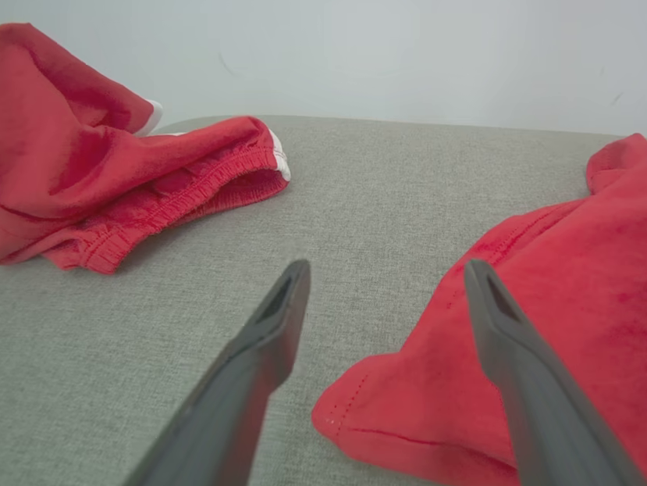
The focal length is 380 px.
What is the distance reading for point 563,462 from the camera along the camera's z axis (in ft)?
0.179

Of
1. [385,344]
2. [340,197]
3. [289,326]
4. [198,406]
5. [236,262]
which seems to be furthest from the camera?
[340,197]

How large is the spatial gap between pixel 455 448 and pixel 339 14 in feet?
1.859

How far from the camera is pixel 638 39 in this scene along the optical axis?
17.75 inches

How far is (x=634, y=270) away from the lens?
0.163 meters

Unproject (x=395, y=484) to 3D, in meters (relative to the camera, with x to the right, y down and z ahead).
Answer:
(0.028, 0.095, 0.141)

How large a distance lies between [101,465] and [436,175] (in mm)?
272

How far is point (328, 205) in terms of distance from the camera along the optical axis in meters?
0.281

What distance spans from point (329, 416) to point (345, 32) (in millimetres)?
543

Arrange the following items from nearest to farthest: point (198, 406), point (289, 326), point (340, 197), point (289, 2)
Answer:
point (198, 406) → point (289, 326) → point (340, 197) → point (289, 2)

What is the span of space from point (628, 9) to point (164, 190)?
59.0 centimetres

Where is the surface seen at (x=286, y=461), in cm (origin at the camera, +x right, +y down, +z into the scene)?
(-1.5, 9.0, 15.4)

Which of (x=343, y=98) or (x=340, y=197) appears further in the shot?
(x=343, y=98)

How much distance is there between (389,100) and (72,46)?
514 mm

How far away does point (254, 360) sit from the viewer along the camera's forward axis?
0.080m

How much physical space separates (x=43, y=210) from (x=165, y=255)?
0.222 feet

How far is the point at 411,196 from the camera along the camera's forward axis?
0.912ft

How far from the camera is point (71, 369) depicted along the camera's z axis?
20.3 centimetres

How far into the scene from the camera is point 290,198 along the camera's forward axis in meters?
0.293

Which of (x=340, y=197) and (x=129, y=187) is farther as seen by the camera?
(x=340, y=197)

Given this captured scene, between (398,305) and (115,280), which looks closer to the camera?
(398,305)

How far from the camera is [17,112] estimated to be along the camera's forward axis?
0.237 meters

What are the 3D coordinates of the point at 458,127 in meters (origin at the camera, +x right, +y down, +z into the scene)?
(0.144, -0.124, 0.395)
